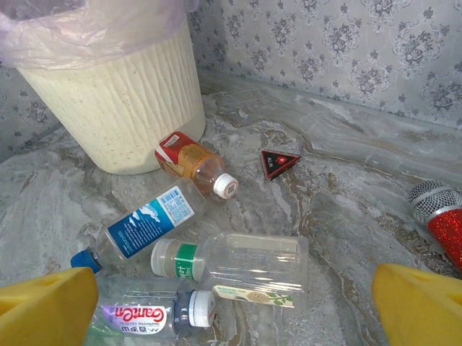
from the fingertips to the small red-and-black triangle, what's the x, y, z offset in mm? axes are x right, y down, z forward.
65, -51, 325
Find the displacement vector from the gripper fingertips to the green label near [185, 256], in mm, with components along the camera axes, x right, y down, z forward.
-49, 50, 195
